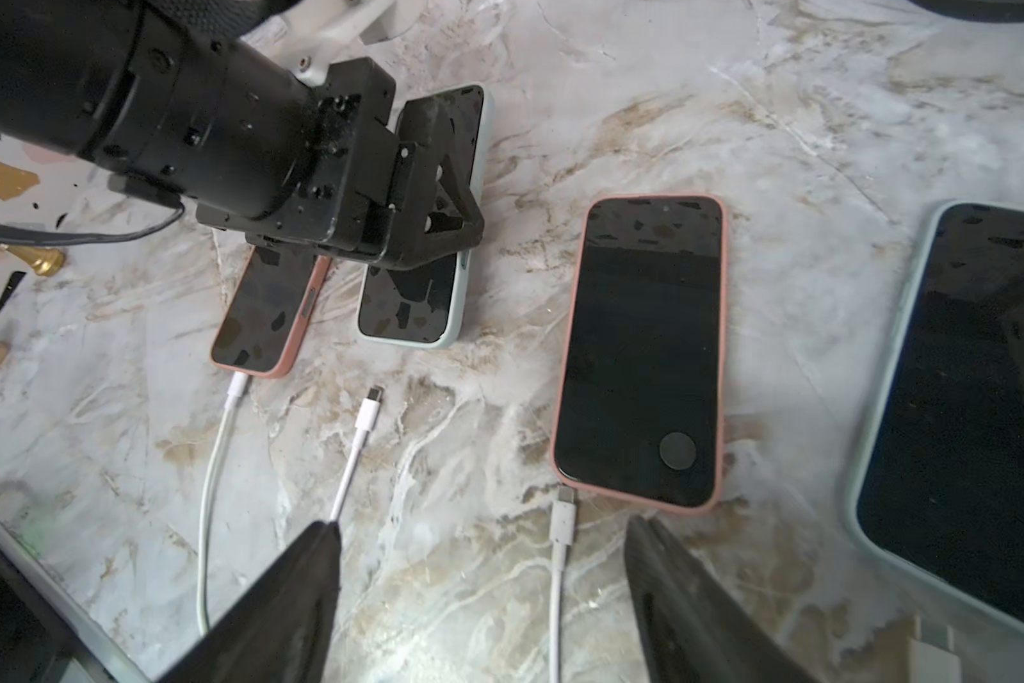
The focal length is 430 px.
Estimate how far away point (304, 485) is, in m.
0.253
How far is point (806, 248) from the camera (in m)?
0.212
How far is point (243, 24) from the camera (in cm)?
13.4
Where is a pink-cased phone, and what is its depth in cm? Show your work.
Location: (640, 346)
Opposite edges: (635, 500), (645, 196)
Size in pixels = √((645 - 635)² + (500 - 196)²) = 304 px
True size ≈ 14.6 cm
Distance from the camera = focal length · true size / size in pixels = 430 · 14.6 / 304 = 20.7 cm
